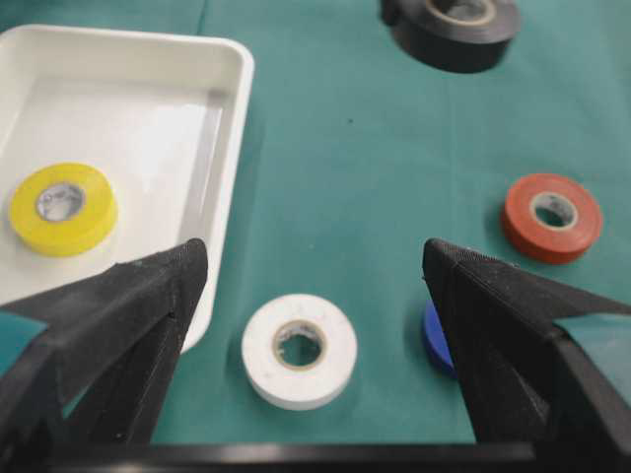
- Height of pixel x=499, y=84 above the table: 0.0 inches
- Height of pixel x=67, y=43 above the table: 1.3 inches
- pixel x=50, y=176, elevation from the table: 0.8 inches
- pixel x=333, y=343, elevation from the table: 0.7 inches
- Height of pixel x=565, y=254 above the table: 0.6 inches
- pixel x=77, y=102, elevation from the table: 0.0 inches
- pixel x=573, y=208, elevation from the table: 0.7 inches
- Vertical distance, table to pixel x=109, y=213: 0.6 inches
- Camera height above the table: 16.1 inches
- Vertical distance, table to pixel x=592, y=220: 0.8 inches
